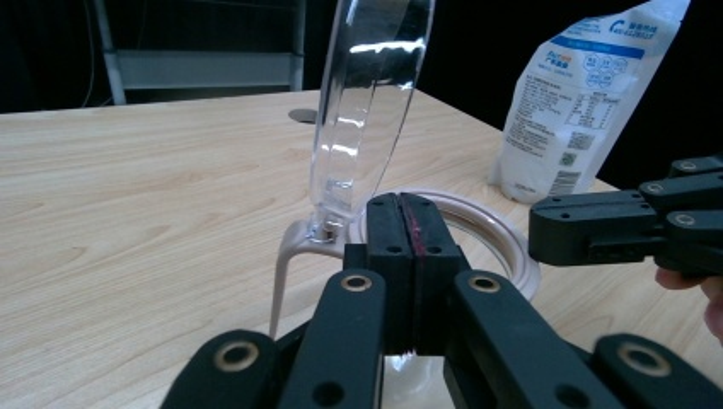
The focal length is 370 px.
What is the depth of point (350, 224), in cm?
12.8
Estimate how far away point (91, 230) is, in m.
0.249
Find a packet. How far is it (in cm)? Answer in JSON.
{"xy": [585, 77], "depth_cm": 30.2}
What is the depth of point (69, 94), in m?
1.403
